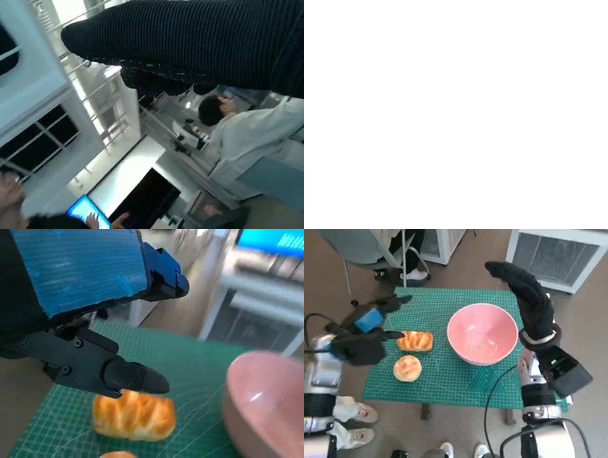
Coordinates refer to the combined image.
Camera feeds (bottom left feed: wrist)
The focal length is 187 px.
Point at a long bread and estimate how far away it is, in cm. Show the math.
Location: (133, 415)
Endpoints: (92, 409), (175, 423)
Span in pixels = √((175 - 92)² + (423 - 409)²) = 84 px
Actual span ≈ 10.6 cm
Distance = focal length · actual span / span in pixels = 187 · 10.6 / 84 = 23.6 cm
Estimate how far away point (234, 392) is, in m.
0.22
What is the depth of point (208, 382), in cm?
36.3
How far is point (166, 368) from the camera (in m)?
0.37
